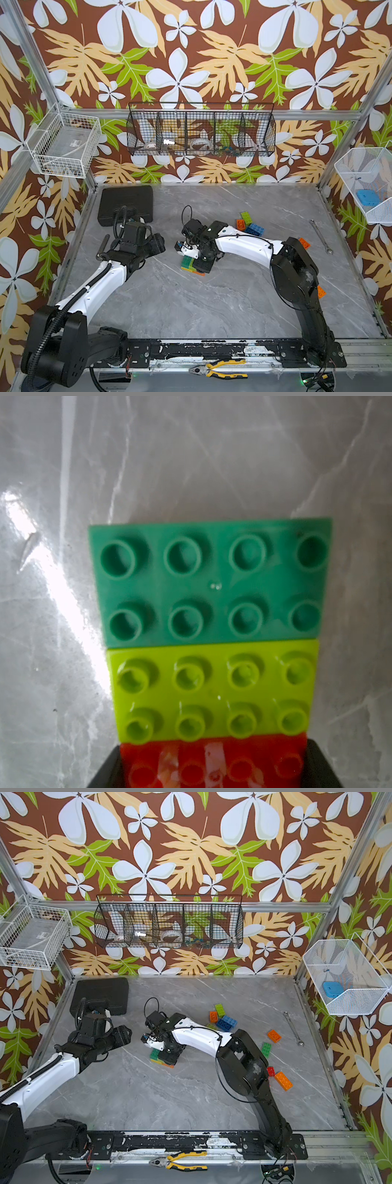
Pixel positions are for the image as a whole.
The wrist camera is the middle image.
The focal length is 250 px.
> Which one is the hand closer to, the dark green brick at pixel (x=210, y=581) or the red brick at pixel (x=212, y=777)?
red brick
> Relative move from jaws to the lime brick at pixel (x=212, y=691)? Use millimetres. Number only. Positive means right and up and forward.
+5, +37, -6
